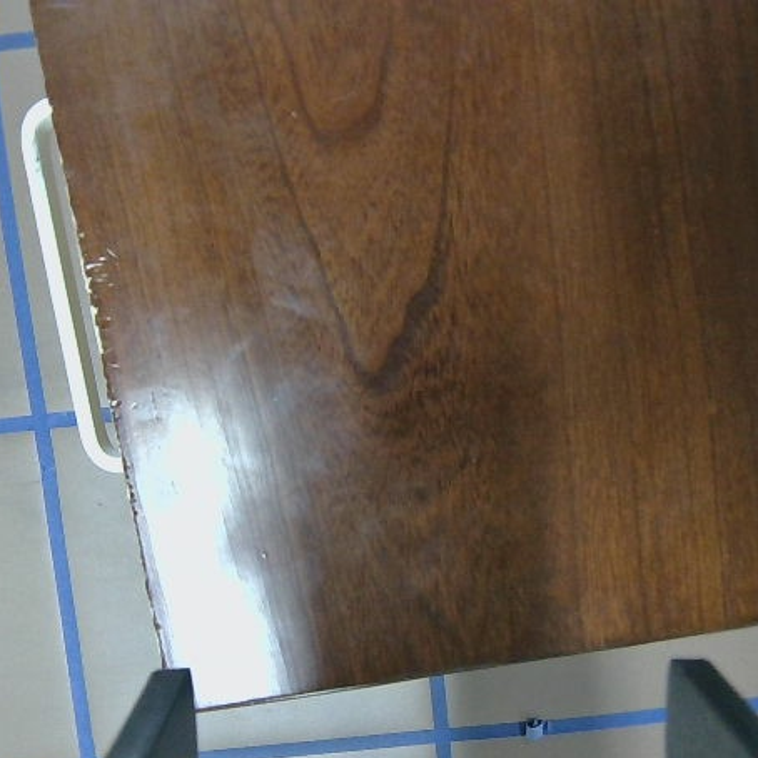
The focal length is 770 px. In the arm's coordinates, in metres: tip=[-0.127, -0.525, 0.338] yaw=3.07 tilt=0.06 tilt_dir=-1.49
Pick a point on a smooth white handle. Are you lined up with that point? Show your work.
Smooth white handle: at (39, 137)
Where the gripper would land: (404, 535)
Offset right in the image ~ -0.170 m
Offset up in the image ~ 0.177 m
Image right, in the arm's axes = (cos(yaw), sin(yaw)) = (cos(3.07), sin(3.07)) = (-0.997, 0.072)
Image up, in the arm's axes = (-sin(yaw), cos(yaw)) = (-0.072, -0.997)
Move = offset right * image right + offset up * image up = -0.170 * (-0.997, 0.072) + 0.177 * (-0.072, -0.997) = (0.157, -0.189) m
Goal = tip + move = (-0.127, -0.525) + (0.157, -0.189) = (0.030, -0.714) m
Length of the move = sqrt(0.157**2 + (-0.189)**2) = 0.246 m
Lined up (within 0.02 m)? 0.246 >= 0.02, so no
